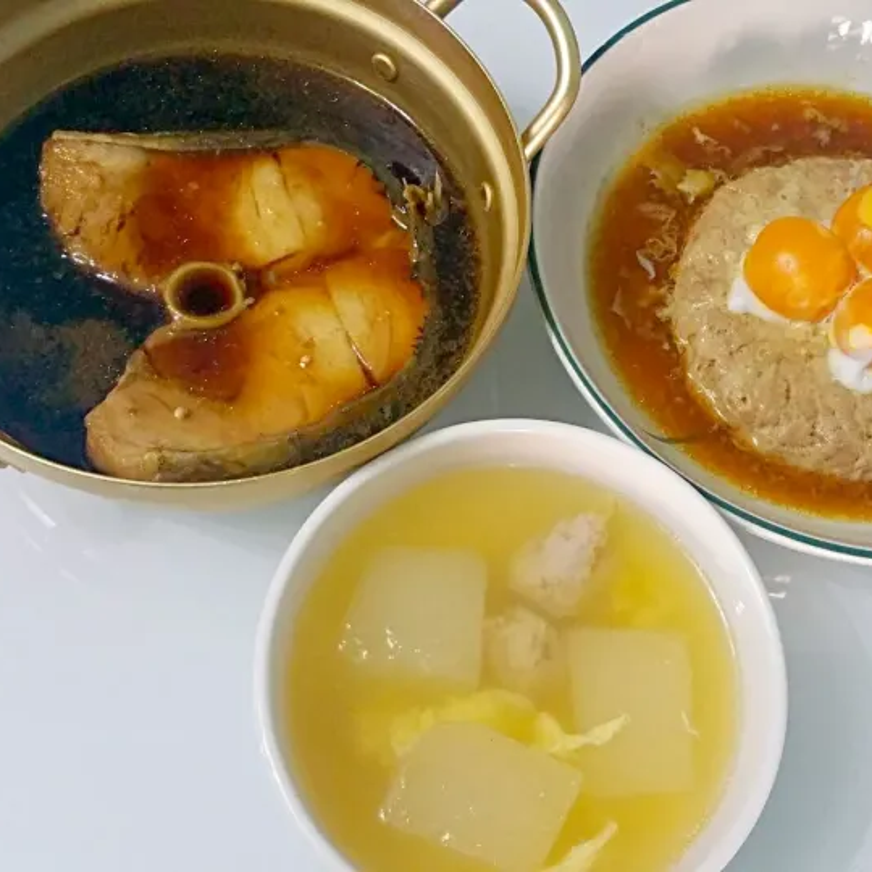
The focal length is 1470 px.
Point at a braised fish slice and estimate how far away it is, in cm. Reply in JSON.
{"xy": [209, 202], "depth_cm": 43.2}
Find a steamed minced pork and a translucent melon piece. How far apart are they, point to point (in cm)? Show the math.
Steamed minced pork: at (793, 354), depth ≈ 46.6 cm
Translucent melon piece: at (643, 706), depth ≈ 39.2 cm
Offset across the image ≈ 11.1 cm
Depth offset = 46.6 - 39.2 = 7.4 cm
Total distance = √(offset across the image² + depth offset²) = √(11.1² + 7.4²) = 13.3 cm
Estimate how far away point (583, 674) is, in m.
0.40
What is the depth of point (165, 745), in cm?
40.0
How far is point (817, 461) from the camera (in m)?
0.46
